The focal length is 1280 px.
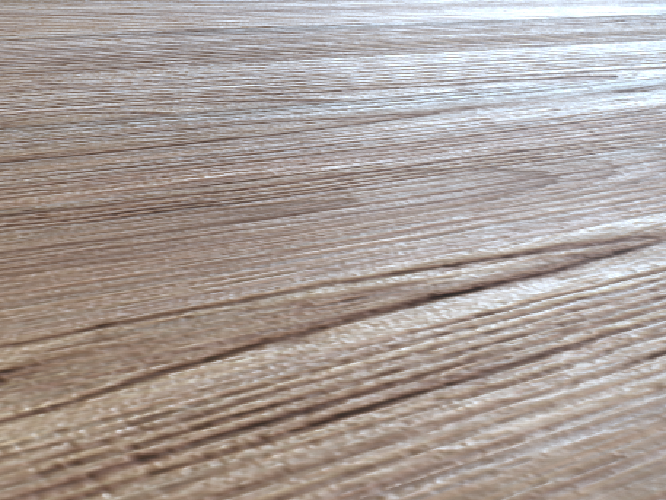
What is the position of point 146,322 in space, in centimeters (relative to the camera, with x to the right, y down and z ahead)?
(-4, 1, 26)

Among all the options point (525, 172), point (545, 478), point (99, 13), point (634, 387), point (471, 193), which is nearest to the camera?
point (545, 478)

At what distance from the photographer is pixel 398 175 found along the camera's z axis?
38cm

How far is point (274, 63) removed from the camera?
0.55m

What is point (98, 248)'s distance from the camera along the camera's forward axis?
305mm

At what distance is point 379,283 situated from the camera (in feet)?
0.96

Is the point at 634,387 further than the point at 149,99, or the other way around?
the point at 149,99

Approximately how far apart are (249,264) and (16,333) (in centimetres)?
6

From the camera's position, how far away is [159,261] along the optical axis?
30 centimetres

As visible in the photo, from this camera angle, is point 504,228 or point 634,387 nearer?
point 634,387

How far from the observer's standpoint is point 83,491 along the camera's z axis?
7.8 inches

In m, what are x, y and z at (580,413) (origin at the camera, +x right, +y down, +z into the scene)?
(0.04, 0.03, 0.23)

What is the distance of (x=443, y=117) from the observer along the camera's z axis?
470 millimetres

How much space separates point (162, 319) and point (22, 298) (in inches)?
1.2

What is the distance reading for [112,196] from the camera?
0.35 meters

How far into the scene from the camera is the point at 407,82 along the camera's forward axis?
0.53 m

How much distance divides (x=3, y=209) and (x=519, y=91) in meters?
0.26

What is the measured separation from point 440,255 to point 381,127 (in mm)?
140

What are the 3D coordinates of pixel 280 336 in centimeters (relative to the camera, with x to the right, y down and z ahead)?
(-1, 2, 26)

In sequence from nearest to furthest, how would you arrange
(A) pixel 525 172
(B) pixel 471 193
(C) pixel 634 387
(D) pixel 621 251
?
1. (C) pixel 634 387
2. (D) pixel 621 251
3. (B) pixel 471 193
4. (A) pixel 525 172

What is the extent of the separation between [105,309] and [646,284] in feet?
0.40

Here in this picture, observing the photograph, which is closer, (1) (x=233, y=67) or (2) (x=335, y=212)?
(2) (x=335, y=212)
